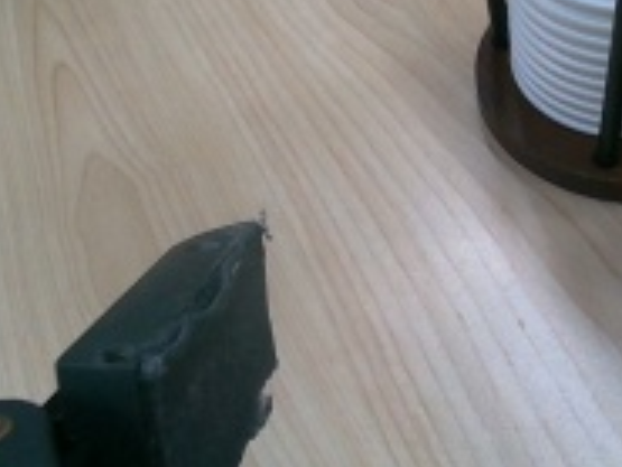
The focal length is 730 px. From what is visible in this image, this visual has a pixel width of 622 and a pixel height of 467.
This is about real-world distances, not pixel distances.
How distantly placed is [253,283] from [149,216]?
171 millimetres

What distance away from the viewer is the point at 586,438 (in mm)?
178

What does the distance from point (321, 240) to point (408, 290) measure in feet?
0.115

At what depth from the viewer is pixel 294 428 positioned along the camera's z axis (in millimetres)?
202

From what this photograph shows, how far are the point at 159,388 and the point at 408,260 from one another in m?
0.160

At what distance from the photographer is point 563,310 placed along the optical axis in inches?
7.89

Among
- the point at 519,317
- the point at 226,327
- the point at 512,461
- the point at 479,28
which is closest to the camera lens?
the point at 226,327

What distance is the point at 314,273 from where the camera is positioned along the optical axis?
229 mm

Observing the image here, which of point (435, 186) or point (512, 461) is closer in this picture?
point (512, 461)

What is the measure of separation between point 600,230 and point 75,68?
0.716 ft

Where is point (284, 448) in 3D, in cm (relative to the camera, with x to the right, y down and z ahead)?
(-0.6, 5.7, 20.0)

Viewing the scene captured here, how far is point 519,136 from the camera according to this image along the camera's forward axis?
0.750 ft

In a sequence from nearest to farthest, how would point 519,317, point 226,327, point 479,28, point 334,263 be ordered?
point 226,327
point 519,317
point 334,263
point 479,28

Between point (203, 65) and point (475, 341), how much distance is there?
0.163 meters

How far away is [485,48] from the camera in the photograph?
25.3 centimetres

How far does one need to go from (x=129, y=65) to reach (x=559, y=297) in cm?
19.7

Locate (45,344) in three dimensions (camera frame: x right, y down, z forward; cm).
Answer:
(-7.8, 3.3, 24.0)

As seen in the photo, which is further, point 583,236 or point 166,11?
point 166,11

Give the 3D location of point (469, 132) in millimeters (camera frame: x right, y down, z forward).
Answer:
(55, -35, 248)

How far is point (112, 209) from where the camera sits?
10.46 inches

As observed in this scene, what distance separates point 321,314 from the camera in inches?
8.70

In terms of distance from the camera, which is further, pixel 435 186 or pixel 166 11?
pixel 166 11

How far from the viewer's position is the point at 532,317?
0.661 ft
